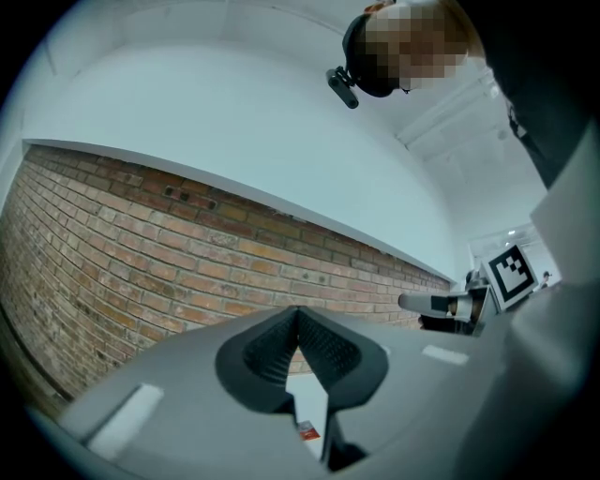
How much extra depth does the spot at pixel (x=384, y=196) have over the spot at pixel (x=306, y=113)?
0.125 metres
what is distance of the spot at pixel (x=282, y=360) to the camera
0.083 metres
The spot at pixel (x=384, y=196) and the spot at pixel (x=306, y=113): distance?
0.619 metres
